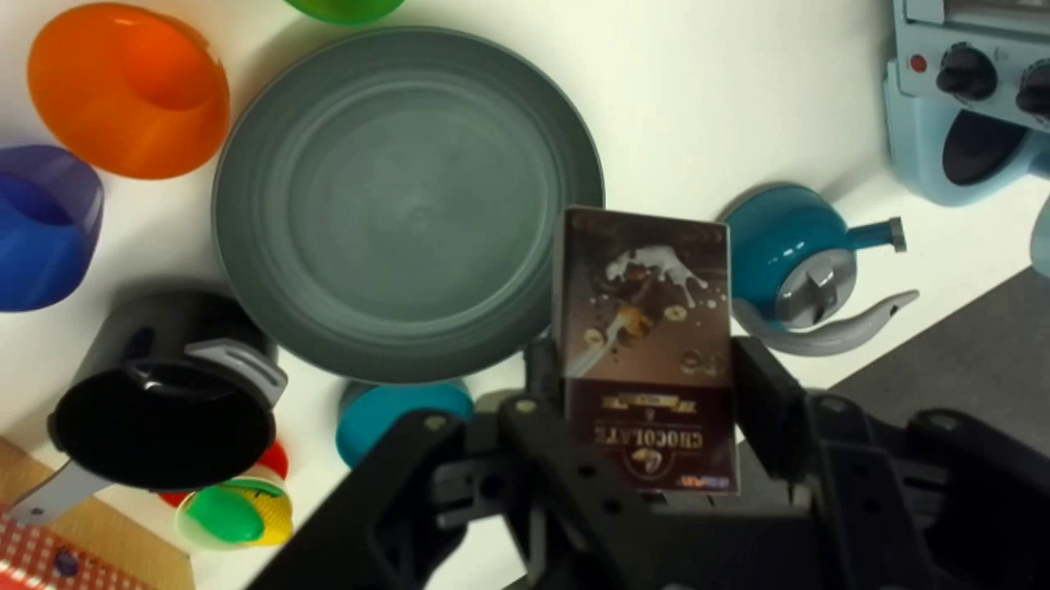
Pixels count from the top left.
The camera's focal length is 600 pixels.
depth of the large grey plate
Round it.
Approximately 42 cm.
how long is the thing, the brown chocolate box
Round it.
Approximately 7 cm.
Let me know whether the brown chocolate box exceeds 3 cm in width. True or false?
True.
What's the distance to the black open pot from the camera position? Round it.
Approximately 42 cm.
